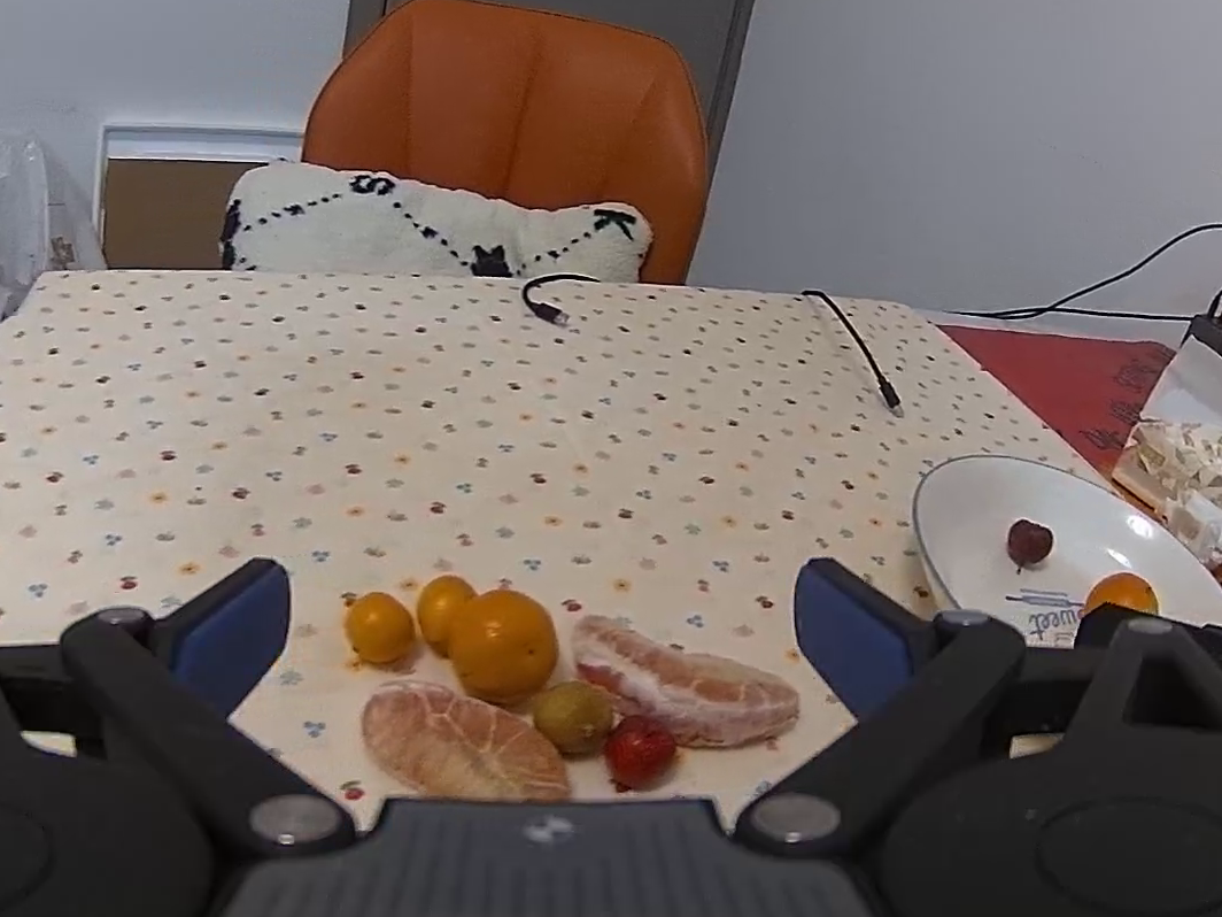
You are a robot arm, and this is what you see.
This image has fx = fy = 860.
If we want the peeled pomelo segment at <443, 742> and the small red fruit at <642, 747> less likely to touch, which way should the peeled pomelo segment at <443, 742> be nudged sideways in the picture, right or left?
left

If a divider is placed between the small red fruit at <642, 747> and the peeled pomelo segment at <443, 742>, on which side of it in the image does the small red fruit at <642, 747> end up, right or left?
right

